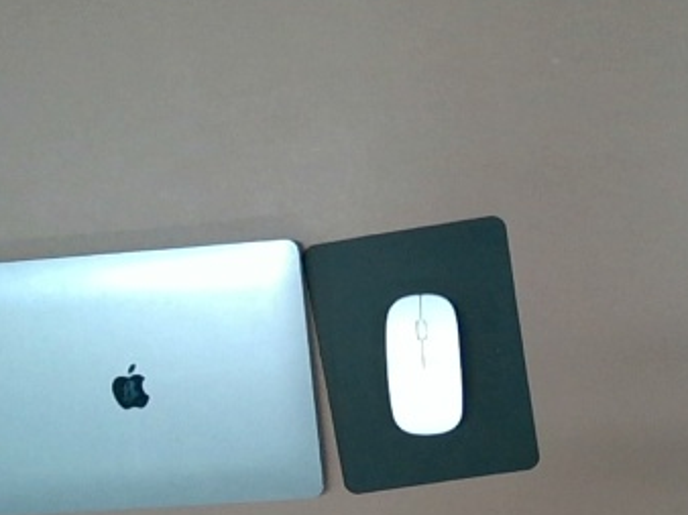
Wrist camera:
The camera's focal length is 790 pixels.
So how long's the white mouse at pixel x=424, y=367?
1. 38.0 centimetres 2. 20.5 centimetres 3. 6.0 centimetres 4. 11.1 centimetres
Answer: 4.
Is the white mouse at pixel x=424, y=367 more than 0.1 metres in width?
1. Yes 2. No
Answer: 2.
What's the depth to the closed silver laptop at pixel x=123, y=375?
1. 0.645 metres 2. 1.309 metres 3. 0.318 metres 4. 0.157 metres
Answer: 1.
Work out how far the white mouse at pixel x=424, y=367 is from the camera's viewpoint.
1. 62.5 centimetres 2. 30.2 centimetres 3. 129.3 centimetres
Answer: 1.
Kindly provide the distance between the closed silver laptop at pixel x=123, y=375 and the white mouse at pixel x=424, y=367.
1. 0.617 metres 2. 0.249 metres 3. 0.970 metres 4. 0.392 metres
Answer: 2.
